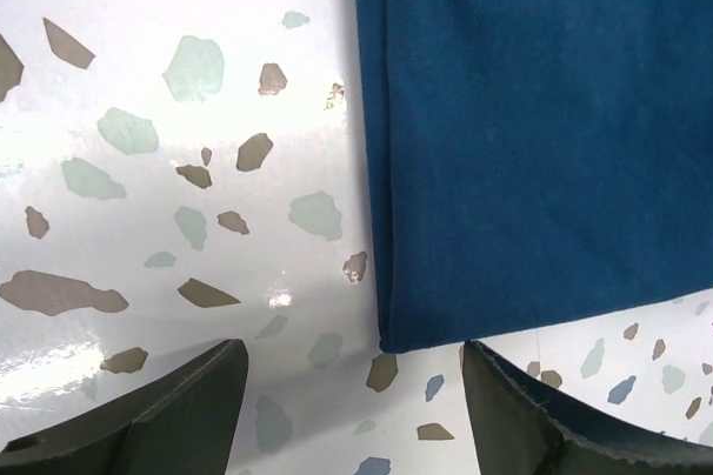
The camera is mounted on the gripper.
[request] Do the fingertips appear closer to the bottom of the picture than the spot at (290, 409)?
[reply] no
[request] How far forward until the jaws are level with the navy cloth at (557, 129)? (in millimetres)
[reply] 73 mm
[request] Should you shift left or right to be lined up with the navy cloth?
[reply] right
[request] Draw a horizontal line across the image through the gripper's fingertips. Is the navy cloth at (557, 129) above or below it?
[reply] above
